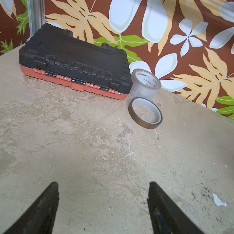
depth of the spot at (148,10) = 0.397 m
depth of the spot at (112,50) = 0.404 m
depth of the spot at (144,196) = 0.230 m
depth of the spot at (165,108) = 0.427 m
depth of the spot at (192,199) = 0.265 m
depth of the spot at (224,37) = 0.418 m
